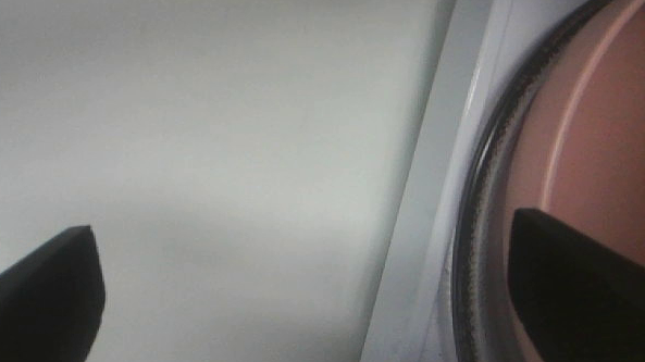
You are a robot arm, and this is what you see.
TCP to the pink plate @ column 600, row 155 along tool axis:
9.2 cm
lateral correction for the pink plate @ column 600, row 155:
right
